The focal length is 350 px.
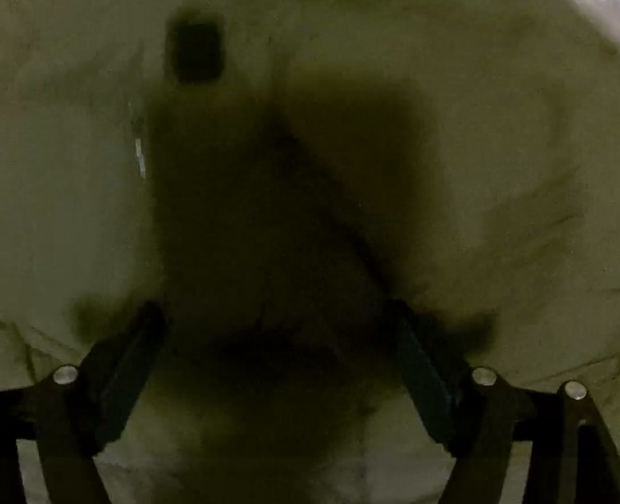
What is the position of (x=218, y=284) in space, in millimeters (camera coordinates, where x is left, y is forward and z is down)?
(33, 124, 12)

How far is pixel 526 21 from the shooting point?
6.33 inches

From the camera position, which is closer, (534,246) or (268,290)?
(268,290)

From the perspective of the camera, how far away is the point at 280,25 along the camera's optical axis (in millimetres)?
130

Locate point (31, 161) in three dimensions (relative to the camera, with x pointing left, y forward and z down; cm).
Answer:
(11.5, 10.8, -3.5)

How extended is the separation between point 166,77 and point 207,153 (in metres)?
0.038

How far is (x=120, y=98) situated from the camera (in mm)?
117

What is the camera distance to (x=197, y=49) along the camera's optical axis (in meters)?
0.122

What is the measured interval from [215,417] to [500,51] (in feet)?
0.760

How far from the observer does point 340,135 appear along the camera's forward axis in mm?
137

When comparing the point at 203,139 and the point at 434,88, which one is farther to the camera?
the point at 434,88

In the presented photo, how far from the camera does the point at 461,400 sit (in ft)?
0.247

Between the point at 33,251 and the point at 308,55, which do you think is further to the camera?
the point at 308,55

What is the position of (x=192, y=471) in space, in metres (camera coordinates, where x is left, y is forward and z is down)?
(0.044, 0.117, 0.091)

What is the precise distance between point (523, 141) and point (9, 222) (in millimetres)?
252

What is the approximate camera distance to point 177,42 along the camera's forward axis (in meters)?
0.120

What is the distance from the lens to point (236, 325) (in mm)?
125

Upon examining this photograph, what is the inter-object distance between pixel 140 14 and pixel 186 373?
0.153m

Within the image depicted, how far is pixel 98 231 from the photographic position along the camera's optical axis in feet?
0.377

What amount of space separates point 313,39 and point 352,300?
0.368 ft

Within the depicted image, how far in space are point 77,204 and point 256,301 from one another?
0.079 m
